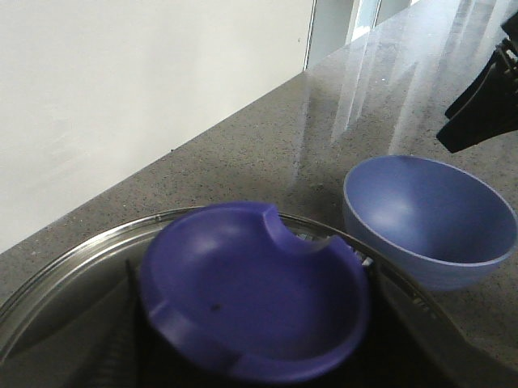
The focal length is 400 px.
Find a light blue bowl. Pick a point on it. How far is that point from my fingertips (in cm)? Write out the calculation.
Where the fingertips would meet: at (258, 291), depth ≈ 11.6 cm
Light blue bowl: at (430, 216), depth ≈ 41.6 cm
Forward = object depth - fingertip depth = 41.6 - 11.6 = 30.0 cm
Right of the fingertips ≈ 17.8 cm
Down from the fingertips ≈ 0.7 cm
Straight-line distance = √(forward² + right² + down²) = √(30.0² + 17.8² + 0.7²) = 34.9 cm
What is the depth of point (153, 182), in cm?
45.6
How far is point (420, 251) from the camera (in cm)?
38.6
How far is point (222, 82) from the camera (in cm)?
55.3
